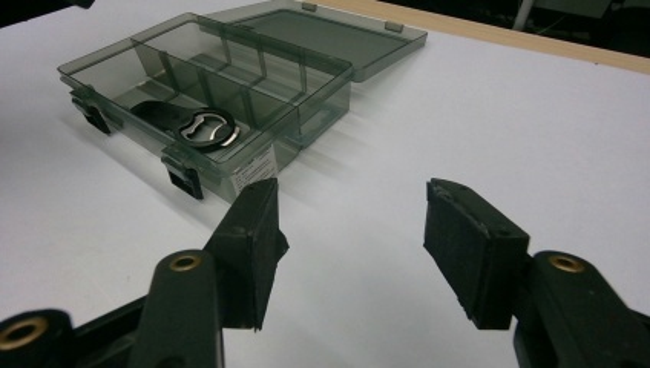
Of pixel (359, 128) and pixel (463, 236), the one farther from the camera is pixel (359, 128).
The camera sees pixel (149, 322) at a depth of 5.2 cm.
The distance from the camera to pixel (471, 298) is 7.6 cm.
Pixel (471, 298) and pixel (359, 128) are 19.4 cm apart.
